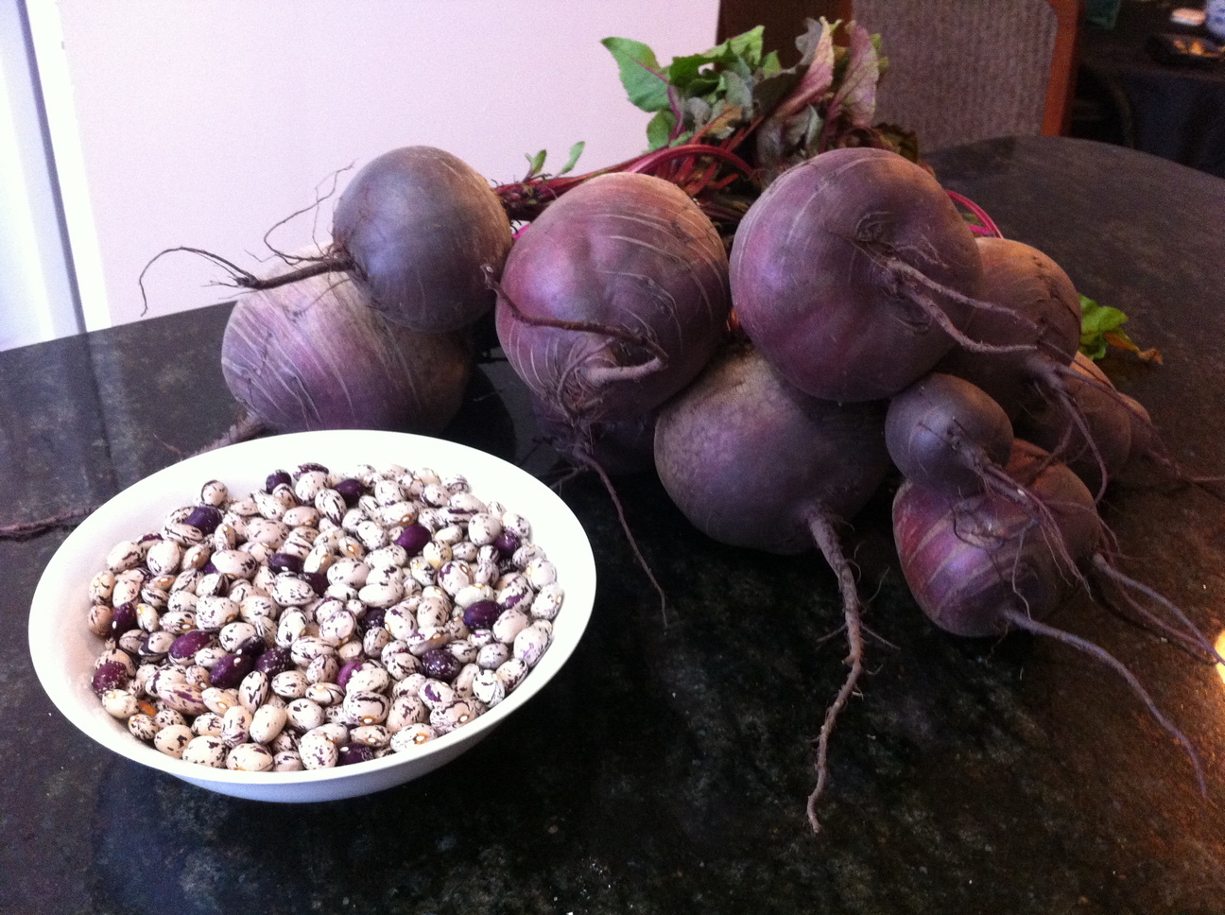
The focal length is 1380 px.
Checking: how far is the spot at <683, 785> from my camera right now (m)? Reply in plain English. Along the camera's viewing axis, the spot at <683, 785> is 0.423 meters out.
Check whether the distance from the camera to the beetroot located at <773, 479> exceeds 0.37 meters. Yes.
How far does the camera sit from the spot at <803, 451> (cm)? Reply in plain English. In this image, the depth of the spot at <803, 451> is roughly 46.6 centimeters.
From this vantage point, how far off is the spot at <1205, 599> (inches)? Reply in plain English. The depth of the spot at <1205, 599> is 19.5 inches.
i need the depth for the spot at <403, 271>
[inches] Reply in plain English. The estimated depth of the spot at <403, 271> from the camera is 19.2 inches.
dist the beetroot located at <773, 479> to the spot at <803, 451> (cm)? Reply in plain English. Going straight from the beetroot located at <773, 479> to the spot at <803, 451> covers 1.4 centimeters.
